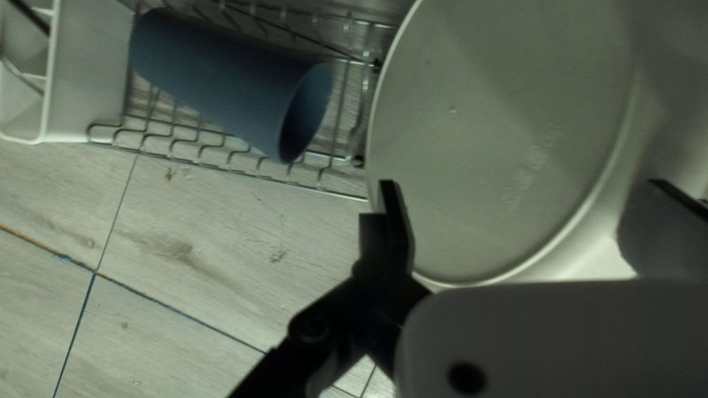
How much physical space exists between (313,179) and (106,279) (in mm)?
253

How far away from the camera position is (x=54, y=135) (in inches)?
12.35

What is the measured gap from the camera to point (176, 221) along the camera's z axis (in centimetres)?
41.1

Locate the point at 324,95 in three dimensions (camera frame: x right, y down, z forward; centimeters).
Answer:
(-2.2, -8.9, 34.6)

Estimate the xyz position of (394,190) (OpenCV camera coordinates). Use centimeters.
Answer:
(1.5, -0.2, 13.7)

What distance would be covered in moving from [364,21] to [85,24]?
0.234 m

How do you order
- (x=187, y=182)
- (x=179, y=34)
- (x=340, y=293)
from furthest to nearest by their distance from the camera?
(x=187, y=182)
(x=179, y=34)
(x=340, y=293)

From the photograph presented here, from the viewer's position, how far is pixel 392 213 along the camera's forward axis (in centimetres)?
12.6

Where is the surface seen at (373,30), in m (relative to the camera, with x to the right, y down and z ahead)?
(0.022, -0.156, 0.371)

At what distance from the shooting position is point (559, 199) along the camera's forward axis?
0.175m

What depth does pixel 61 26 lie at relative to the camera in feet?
0.983

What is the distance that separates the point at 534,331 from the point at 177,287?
0.412 m

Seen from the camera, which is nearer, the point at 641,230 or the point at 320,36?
the point at 641,230

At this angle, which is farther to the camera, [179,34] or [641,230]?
[179,34]

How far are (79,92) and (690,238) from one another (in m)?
0.403

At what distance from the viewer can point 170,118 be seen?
0.402m

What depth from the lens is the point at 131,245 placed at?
41.9 centimetres

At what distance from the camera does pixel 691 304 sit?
7.8 cm

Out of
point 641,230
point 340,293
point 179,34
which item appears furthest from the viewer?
point 179,34

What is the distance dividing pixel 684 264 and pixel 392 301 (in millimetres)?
95

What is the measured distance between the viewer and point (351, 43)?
1.226ft

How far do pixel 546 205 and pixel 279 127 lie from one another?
18.0 cm

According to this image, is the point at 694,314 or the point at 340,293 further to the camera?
the point at 340,293
